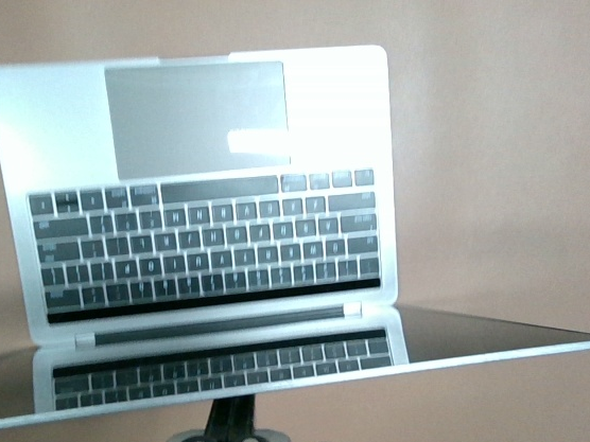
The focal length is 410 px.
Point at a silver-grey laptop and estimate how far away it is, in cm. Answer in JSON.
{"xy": [202, 206], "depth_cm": 32.5}
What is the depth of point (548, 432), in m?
0.40
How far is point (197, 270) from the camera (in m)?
0.33
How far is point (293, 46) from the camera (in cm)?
32.5
